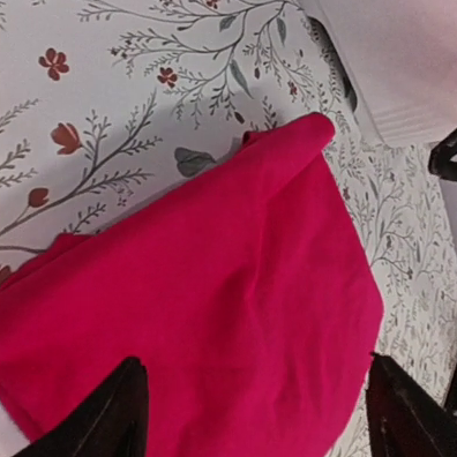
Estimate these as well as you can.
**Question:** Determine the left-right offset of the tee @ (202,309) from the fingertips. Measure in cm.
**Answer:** left 2.7 centimetres

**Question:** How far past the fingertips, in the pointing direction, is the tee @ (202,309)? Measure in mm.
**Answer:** around 77 millimetres

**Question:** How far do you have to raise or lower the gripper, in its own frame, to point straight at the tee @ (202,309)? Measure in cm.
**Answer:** down 5.2 centimetres

